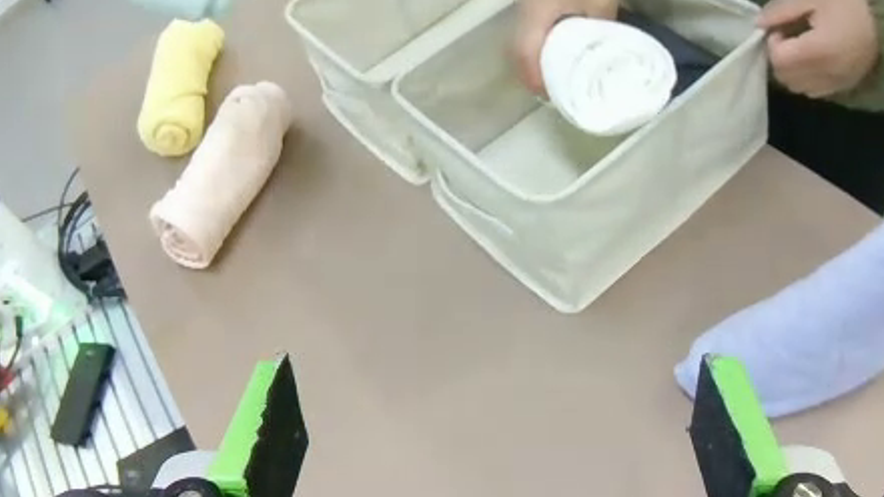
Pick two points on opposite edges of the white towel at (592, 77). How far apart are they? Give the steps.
Actual size: about 10.2 cm
Opposite edges: (544, 77), (676, 77)
Size in pixels = 676 - 544 = 132 px
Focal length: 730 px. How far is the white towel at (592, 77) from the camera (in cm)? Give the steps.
Depth = focal length * actual size / size in pixels = 730 * 10.2 / 132 = 56.4 cm
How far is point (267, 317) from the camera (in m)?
0.68
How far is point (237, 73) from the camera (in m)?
0.97
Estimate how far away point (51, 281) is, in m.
0.94
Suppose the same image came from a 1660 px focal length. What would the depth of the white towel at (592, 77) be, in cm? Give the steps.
Depth = focal length * actual size / size in pixels = 1660 * 10.2 / 132 = 128.3 cm
